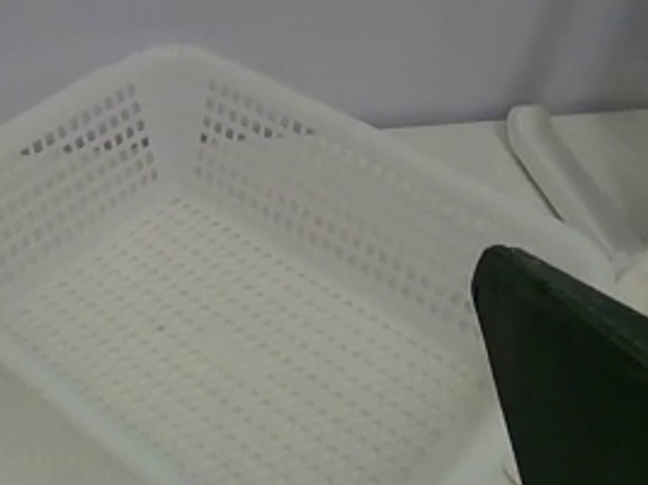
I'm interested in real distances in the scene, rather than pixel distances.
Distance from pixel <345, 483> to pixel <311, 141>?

Approximately 21 cm

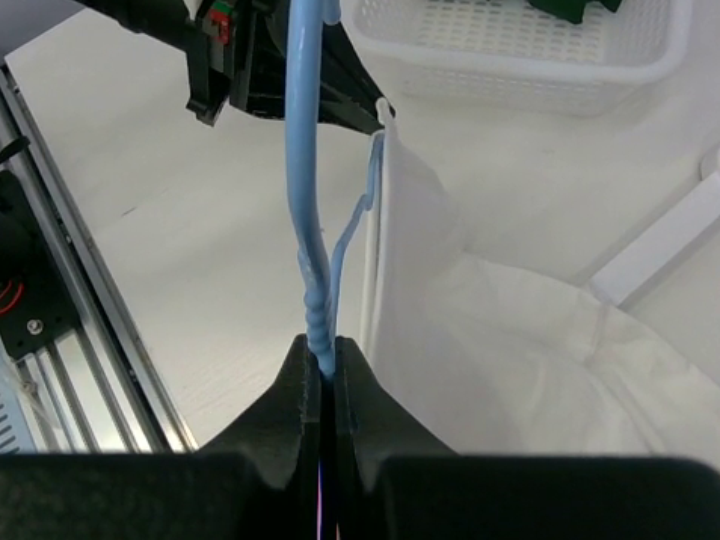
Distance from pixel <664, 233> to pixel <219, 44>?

Approximately 38 cm

